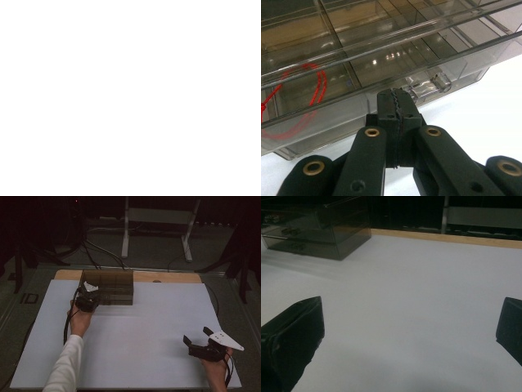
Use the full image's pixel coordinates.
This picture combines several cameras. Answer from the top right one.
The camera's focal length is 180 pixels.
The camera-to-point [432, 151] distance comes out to 6 centimetres.
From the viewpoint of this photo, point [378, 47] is 11 centimetres away.
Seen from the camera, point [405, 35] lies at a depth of 12 centimetres.
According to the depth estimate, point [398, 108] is 9 centimetres from the camera.
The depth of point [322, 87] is 19 centimetres.
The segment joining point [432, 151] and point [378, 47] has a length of 7 centimetres.
